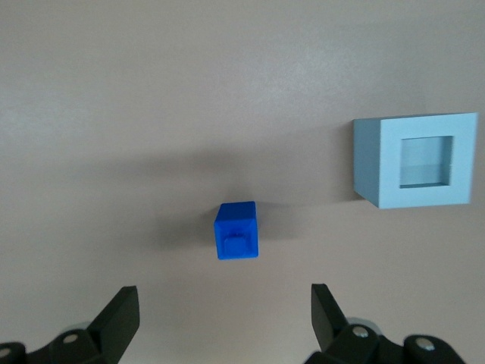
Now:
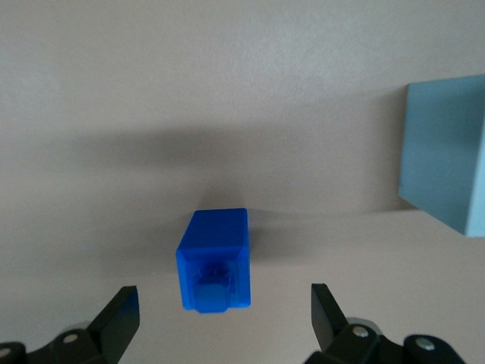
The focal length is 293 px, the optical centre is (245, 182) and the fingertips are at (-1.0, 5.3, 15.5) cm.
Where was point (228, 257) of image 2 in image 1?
[244, 227]
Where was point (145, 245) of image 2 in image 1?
[189, 226]
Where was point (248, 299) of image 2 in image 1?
[256, 251]
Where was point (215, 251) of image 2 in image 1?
[237, 222]
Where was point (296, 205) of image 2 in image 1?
[288, 198]
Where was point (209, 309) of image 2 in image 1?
[234, 255]
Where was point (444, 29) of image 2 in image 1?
[372, 87]
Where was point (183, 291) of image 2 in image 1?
[219, 246]
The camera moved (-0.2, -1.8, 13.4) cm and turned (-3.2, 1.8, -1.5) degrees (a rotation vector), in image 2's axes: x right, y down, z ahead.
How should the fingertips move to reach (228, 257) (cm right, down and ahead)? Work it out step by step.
Match in image 1: (244, 227)
Lens distortion: small
Without the rotation = (244, 227) rotated by (3.2, -1.8, 1.5) degrees = (234, 210)
Disparity in y = 210 − 257 = -47 px
Pixels from centre = 210 − 182 = 28 px
Depth = (focal length × move down − pixels from centre × move ahead) / disparity = (293 × (-1.8) − 28 × 13.4) / (-47) = (-527.4 − 375.2) / (-47) = -902.6 / (-47) = 19.2 cm
Right of the camera = (x − centre x) × depth / focal length = (228 − 245) × 19.2 / 293 = -1.1 cm
Down from the camera = (y − centre y) × depth / focal length = (257 − 182) × 19.2 / 293 = 4.9 cm
From the fingertips = (right, down, depth) − fingertips = (-1.1, 4.9, 19.2) − (-1.0, 5.3, 15.5) = (-0.1, -0.4, 3.7) cm
Between the fingers? no
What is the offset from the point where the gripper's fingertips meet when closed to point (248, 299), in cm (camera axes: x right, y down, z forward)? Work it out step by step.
Match in image 1: (256, 251)
Lens distortion: small
Without the rotation = (256, 251) rotated by (3.2, -1.8, 1.5) degrees = (245, 234)
Disparity in y = 234 − 299 = -65 px
Pixels from centre = 234 − 182 = 52 px
Depth = (focal length × move down − pixels from centre × move ahead) / disparity = (293 × (-1.8) − 52 × 13.4) / (-65) = (-527.4 − 696.8) / (-65) = -1224.2 / (-65) = 18.8 cm
Right of the camera = (x − centre x) × depth / focal length = (248 − 245) × 18.8 / 293 = 0.2 cm
Down from the camera = (y − centre y) × depth / focal length = (299 − 182) × 18.8 / 293 = 7.5 cm
From the fingertips = (right, down, depth) − fingertips = (0.2, 7.5, 18.8) − (-1.0, 5.3, 15.5) = (1.2, 2.2, 3.3) cm
Between the fingers? no
